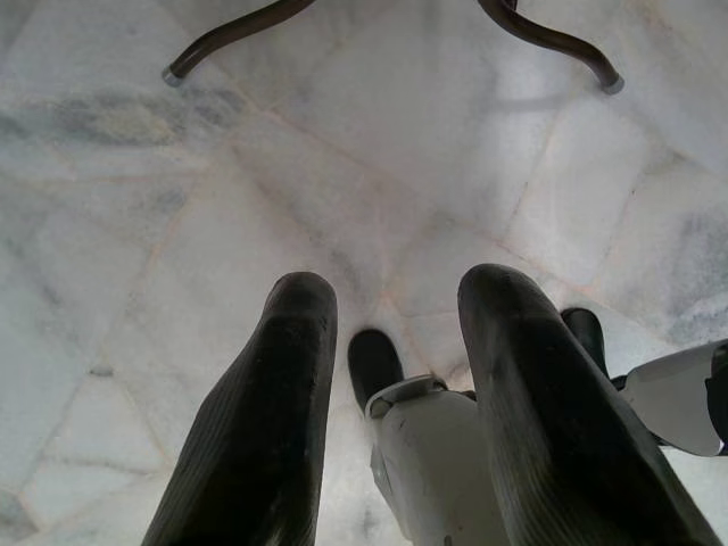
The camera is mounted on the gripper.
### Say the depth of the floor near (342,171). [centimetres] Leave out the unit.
65.2

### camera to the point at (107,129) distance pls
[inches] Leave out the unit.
25.5

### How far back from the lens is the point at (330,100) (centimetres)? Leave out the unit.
65.6

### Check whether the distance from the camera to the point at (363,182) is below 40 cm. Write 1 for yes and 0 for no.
0

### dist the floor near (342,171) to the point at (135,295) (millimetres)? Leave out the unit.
335

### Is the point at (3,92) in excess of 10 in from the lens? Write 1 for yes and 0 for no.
1

